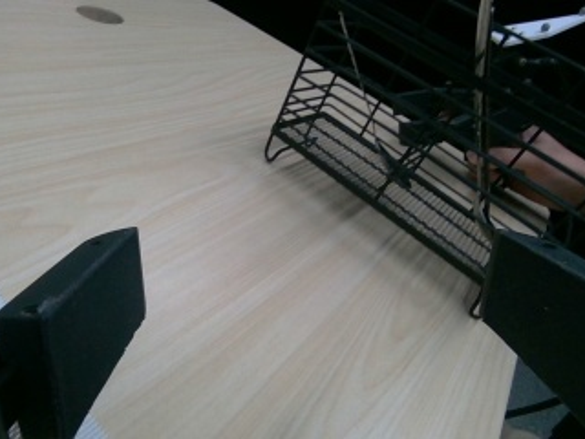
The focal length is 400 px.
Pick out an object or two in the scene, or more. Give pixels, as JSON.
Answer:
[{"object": "basket", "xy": [439, 138]}]

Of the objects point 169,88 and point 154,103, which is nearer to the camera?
point 154,103

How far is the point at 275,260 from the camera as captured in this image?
24.3cm

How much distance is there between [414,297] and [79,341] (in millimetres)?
233

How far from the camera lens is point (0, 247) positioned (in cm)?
18.1

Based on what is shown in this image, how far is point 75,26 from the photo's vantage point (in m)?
0.390

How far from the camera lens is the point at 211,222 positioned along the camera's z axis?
0.247 m

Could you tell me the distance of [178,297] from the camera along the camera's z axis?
0.197 m

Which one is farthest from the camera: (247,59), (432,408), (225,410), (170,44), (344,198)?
(247,59)

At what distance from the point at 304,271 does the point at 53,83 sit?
0.244 m

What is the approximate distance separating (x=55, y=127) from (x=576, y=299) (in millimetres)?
294

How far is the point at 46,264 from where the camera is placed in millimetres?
183

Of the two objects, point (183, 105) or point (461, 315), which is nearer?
point (461, 315)

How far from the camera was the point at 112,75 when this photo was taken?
34.1 cm

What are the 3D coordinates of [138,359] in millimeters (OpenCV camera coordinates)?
(-66, 60, 166)

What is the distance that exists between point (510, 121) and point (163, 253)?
32.3cm

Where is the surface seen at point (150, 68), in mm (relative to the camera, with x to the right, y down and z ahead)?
(-139, -148, 381)

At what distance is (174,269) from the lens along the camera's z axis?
209mm
